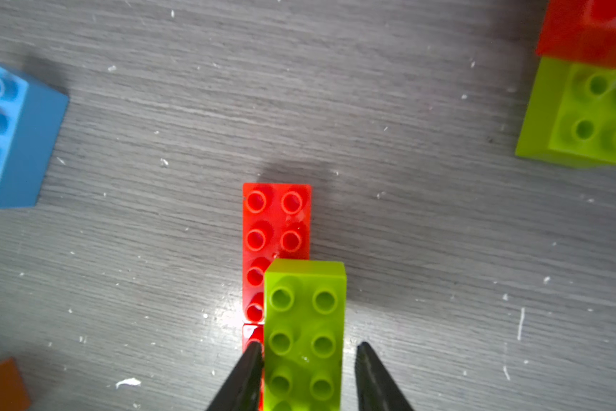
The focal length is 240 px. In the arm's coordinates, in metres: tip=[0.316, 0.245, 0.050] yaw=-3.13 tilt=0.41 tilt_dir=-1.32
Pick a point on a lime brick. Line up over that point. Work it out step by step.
Lime brick: at (303, 334)
Going straight down, the gripper lands at: (314, 352)
Gap right in the picture ≈ -0.002 m
Gap up in the picture ≈ 0.015 m
Picture right, in the arm's axes = (cos(yaw), sin(yaw)) = (cos(-3.13), sin(-3.13)) = (-1.000, -0.012)
Picture up, in the arm's axes = (-sin(yaw), cos(yaw)) = (0.012, -1.000)
Move = gap right · picture right + gap up · picture up = -0.002 · (-1.000, -0.012) + 0.015 · (0.012, -1.000) = (0.002, -0.015) m
Goal = tip + move = (0.316, 0.245) + (0.002, -0.015) = (0.318, 0.230) m
Distance to move = √(0.002² + (-0.015)²) = 0.015 m
Lined up before the move (within 0.02 m)? 0.015 < 0.02, so yes
